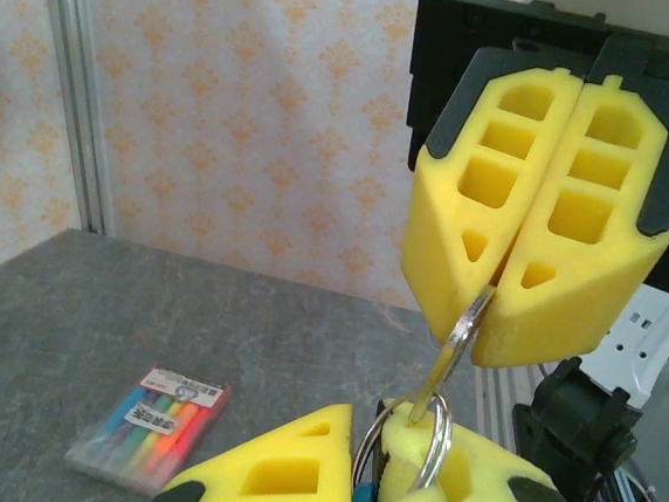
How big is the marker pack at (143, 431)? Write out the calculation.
True size ≈ 12.9 cm
Edges: (108, 480), (186, 374)
Apparent size = sqrt((186 - 108)^2 + (480 - 374)^2) = 132 px
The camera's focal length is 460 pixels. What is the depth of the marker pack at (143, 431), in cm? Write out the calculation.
Distance = focal length * true size / apparent size = 460 * 12.9 / 132 = 45.0 cm
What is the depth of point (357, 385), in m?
0.574
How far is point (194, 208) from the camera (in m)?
0.802
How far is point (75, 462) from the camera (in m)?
0.410
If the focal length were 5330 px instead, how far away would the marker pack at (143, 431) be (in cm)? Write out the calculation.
Distance = focal length * true size / apparent size = 5330 * 12.9 / 132 = 520.9 cm
